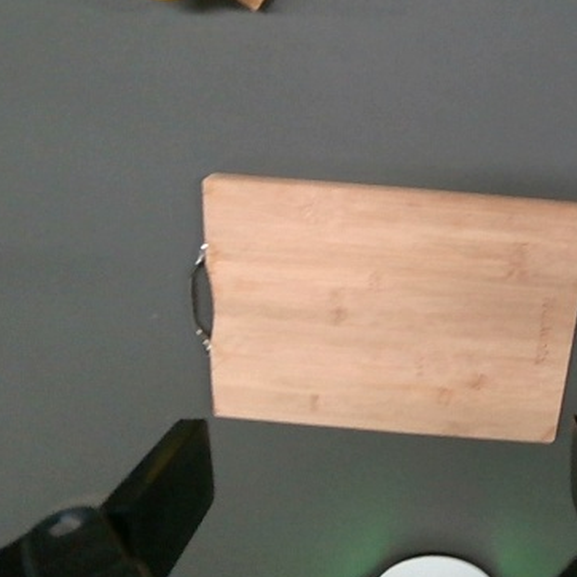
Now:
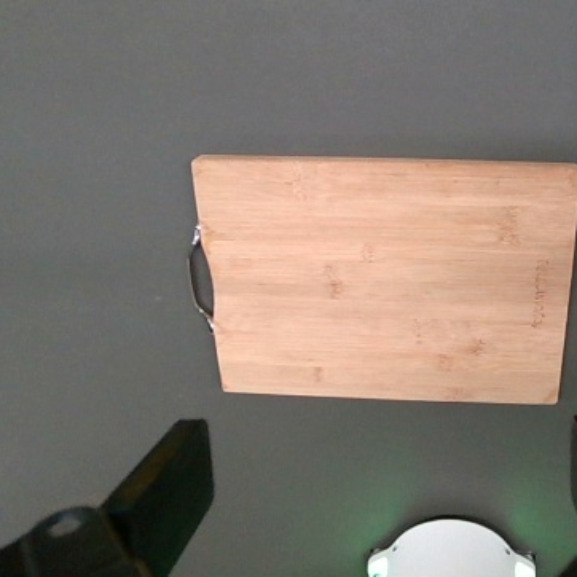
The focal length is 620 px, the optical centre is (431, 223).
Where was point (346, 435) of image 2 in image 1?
[338, 466]
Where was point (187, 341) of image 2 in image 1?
[181, 362]
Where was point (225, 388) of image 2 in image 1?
[217, 411]
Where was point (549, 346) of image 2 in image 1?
[550, 384]
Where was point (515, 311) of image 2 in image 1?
[519, 347]
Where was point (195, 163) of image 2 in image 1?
[206, 181]
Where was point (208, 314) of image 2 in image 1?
[205, 335]
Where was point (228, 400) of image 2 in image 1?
[219, 424]
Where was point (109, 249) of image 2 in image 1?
[108, 263]
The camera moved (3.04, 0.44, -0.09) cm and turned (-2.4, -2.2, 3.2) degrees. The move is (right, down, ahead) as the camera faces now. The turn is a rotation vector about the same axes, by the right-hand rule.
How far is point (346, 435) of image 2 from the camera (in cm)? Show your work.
In image 1: (338, 466)
Lens distortion: small
Corrected for the turn = (338, 466) rotated by (2.4, 2.2, -3.2) degrees = (376, 440)
Disparity in x = 376 - 346 = 30 px
Pixels from centre = 376 - 431 = -55 px
Depth = (focal length * move right - pixels from centre * move ahead) / disparity = (620 * 3.04 - (-55) * (-0.09)) / 30 = (1884.8 - 4.95) / 30 = 1879.85 / 30 = 62.7 cm
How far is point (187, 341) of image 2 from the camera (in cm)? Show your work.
In image 1: (181, 362)
Lens distortion: small
Corrected for the turn = (181, 362) rotated by (2.4, 2.2, -3.2) degrees = (218, 346)
Disparity in x = 218 - 187 = 31 px
Pixels from centre = 218 - 431 = -213 px
Depth = (focal length * move right - pixels from centre * move ahead) / disparity = (620 * 3.04 - (-213) * (-0.09)) / 31 = (1884.8 - 19.17) / 31 = 1865.63 / 31 = 60.2 cm
